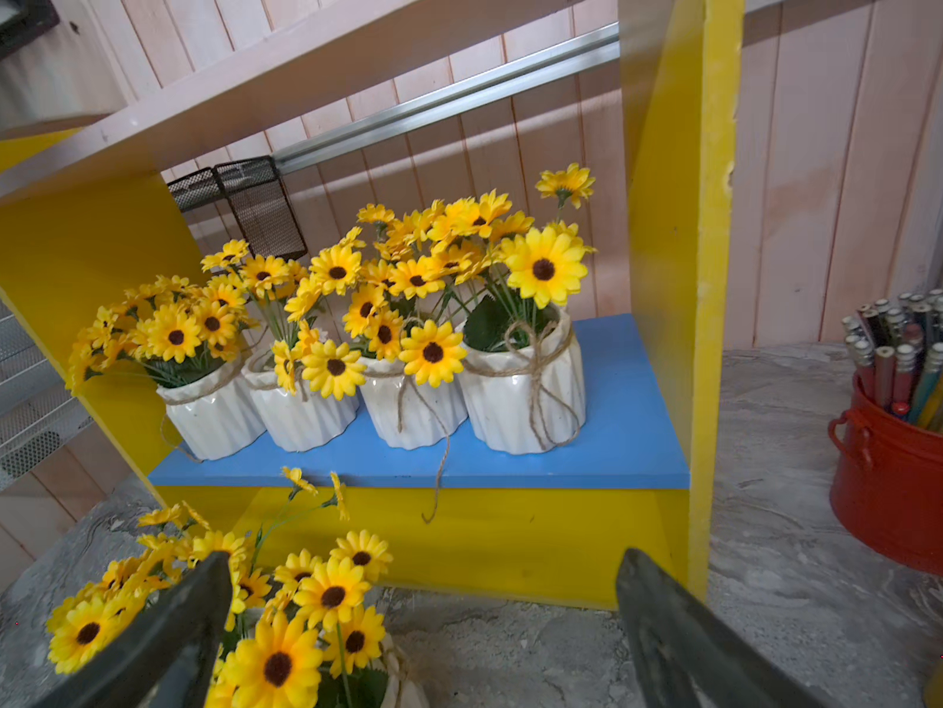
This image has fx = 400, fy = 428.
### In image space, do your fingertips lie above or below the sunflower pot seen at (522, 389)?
Below.

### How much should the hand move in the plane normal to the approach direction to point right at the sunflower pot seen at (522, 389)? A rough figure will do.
0.06 m to the right, 0.05 m down.

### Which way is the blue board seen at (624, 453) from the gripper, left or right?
Right.

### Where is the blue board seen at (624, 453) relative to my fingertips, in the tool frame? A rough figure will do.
0.13 m to the right, 0.09 m down, 0.15 m forward.

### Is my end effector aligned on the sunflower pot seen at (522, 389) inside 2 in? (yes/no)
No.

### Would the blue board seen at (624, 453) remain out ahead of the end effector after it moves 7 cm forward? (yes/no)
Yes.

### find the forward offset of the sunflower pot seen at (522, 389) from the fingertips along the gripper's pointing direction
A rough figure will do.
0.16 m.

